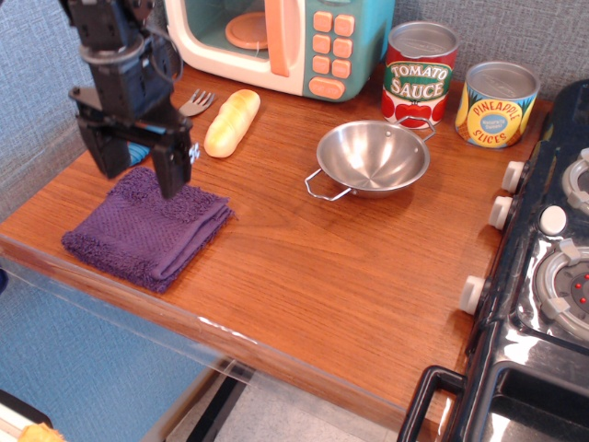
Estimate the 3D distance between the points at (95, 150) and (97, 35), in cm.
9.8
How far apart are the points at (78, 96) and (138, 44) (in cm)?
7.4
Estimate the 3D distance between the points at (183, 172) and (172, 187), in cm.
2.0
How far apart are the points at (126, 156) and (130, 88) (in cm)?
8.9
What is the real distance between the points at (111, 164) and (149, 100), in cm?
7.1
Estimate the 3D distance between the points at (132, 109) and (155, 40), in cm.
4.7
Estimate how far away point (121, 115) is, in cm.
37.1
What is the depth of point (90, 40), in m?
0.34
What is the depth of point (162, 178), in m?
0.39
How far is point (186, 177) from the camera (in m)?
0.41
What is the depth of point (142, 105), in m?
0.37
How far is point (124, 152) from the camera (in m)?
0.43
